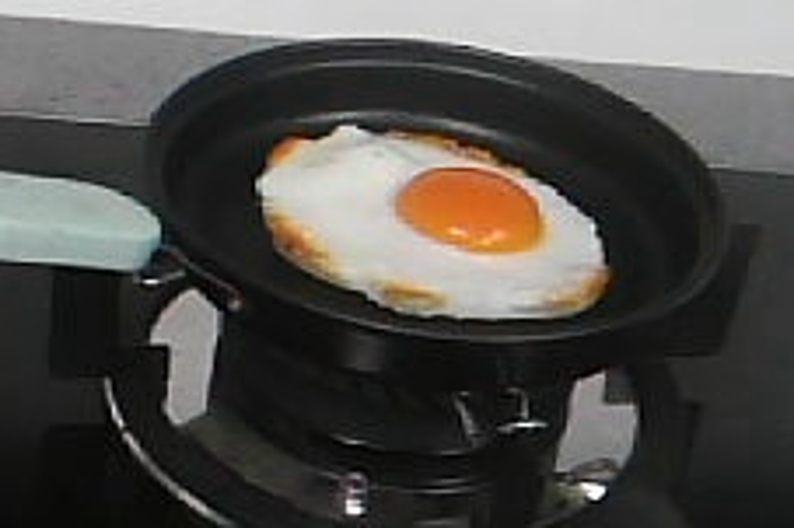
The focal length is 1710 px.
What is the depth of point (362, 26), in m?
0.755
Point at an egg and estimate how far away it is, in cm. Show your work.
Position in the image: (417, 222)
Edges: (265, 209), (599, 239)
Span in pixels = √((599 - 265)² + (239 - 209)²) = 335 px
Actual span ≈ 9.6 cm
Depth = focal length × actual span / span in pixels = 1710 × 9.6 / 335 = 49.0 cm
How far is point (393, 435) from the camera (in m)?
0.475
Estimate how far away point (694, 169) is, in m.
0.496
